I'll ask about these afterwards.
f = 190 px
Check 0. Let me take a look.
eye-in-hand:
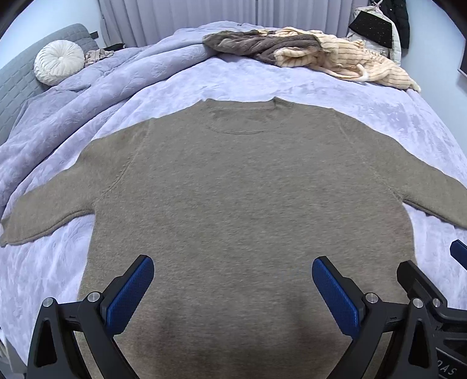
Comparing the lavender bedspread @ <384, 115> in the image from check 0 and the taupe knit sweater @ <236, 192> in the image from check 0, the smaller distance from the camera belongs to the taupe knit sweater.
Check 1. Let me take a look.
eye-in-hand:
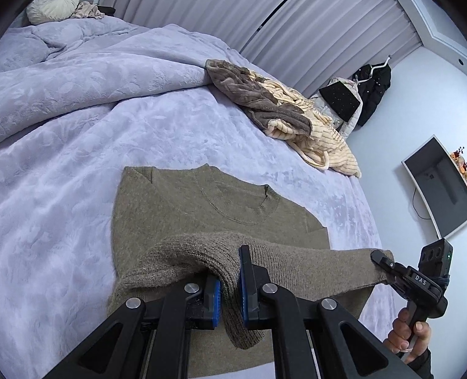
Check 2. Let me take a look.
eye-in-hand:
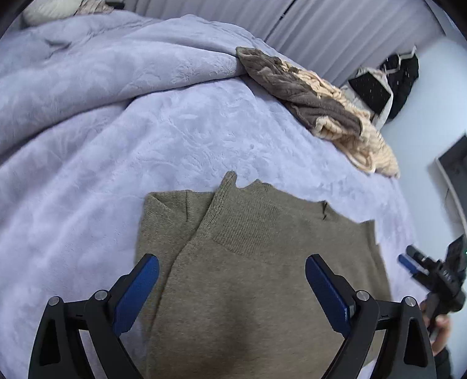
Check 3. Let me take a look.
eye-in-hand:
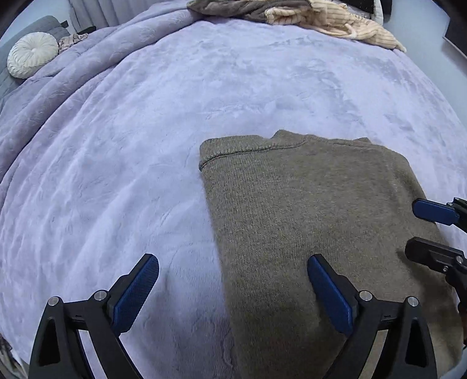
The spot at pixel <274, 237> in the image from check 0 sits 18.0 cm from the camera.
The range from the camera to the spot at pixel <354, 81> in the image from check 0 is 38.7 cm.
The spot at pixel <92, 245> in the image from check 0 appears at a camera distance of 17.8 cm.
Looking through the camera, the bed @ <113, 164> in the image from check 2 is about 17.2 cm away.
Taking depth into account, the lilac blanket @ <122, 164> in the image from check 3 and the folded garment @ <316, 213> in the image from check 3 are 19.1 cm apart.
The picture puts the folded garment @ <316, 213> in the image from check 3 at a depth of 11.6 cm.
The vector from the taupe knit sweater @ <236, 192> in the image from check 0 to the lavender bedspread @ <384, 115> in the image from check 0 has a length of 38.5 cm.
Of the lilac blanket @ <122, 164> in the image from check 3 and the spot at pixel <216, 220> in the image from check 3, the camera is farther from the lilac blanket @ <122, 164> in the image from check 3.
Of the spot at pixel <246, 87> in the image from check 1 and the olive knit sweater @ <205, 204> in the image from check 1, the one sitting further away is the spot at pixel <246, 87> in the image from check 1.
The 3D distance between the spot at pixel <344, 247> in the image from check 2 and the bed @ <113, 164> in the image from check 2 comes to 32.7 cm.
